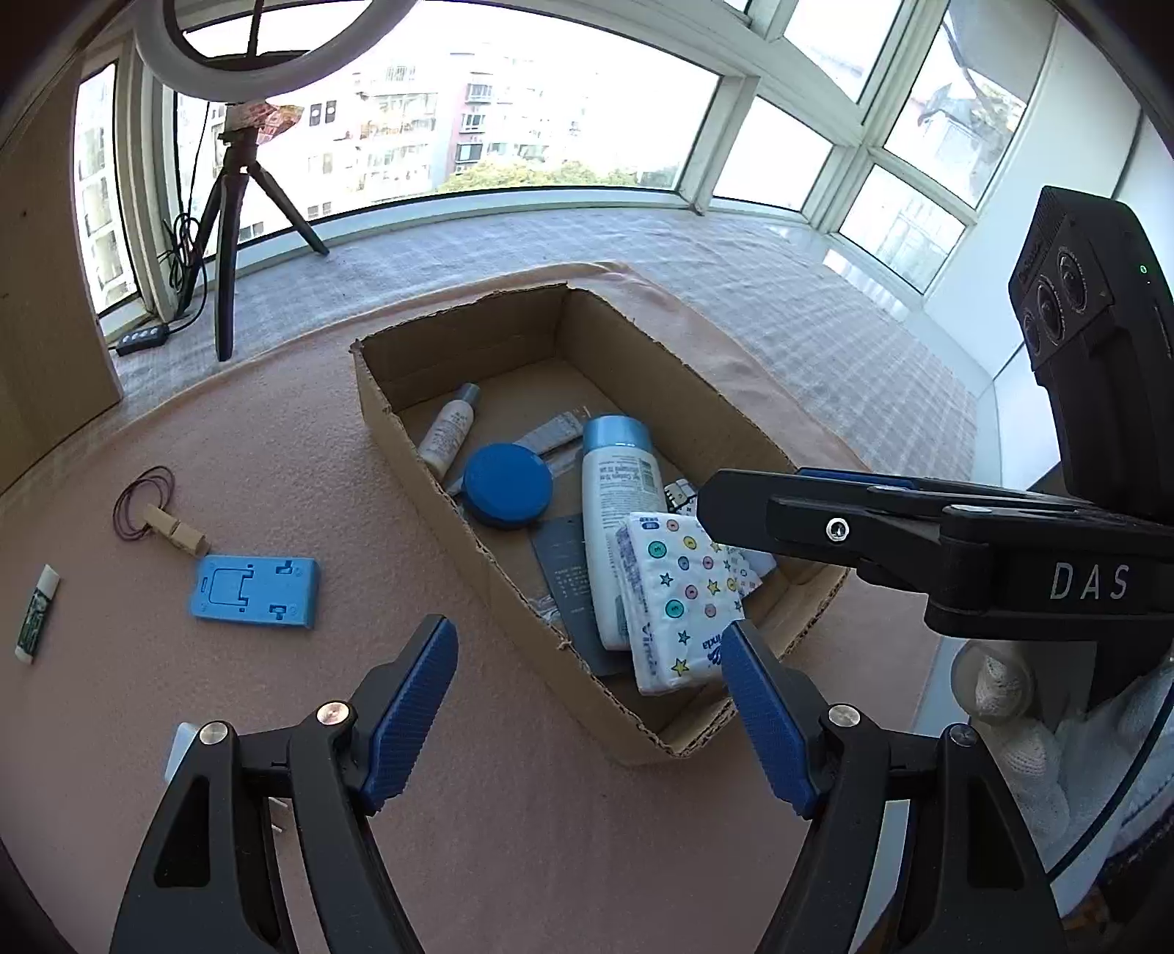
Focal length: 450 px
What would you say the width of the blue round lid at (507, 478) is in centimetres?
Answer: 5
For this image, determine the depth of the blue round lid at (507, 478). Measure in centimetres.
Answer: 24
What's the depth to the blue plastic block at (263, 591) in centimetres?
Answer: 18
